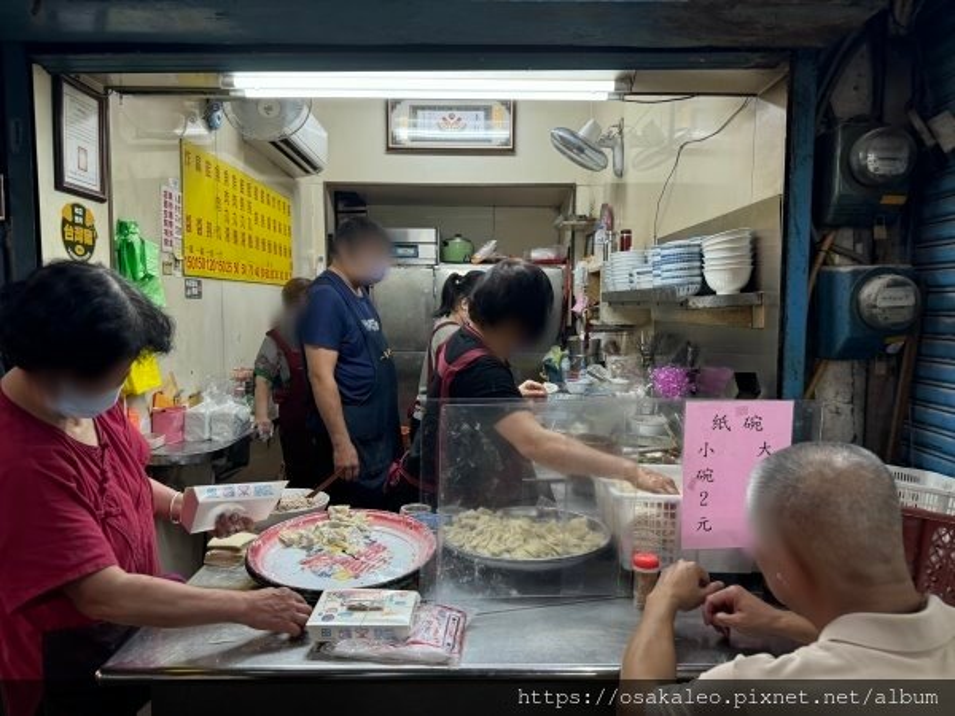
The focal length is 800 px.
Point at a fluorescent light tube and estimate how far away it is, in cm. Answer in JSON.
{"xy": [422, 85], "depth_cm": 237.6}
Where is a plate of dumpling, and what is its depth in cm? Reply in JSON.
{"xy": [526, 537], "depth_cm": 198.2}
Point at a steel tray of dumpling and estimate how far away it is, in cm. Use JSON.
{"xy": [339, 551], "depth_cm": 202.3}
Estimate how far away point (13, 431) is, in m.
1.613
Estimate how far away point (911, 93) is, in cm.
226.1
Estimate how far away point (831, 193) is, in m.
2.215
